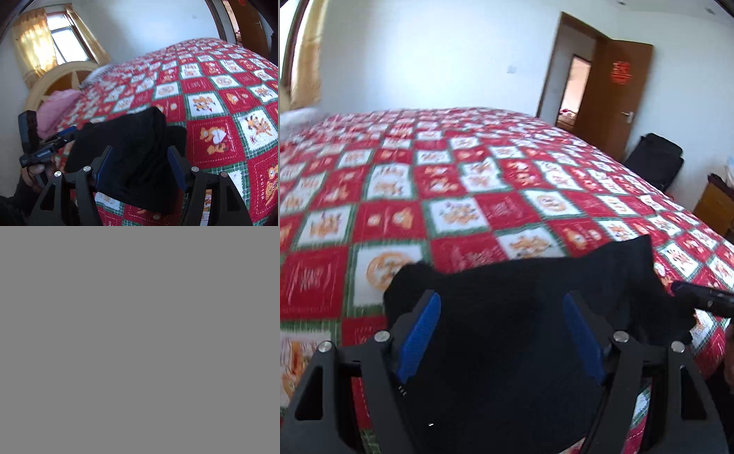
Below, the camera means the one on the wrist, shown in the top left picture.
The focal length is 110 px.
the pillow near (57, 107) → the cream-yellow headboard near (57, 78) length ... 65.2cm.
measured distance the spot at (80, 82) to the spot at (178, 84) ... 152.3cm.
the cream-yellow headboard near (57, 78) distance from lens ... 100.0cm.
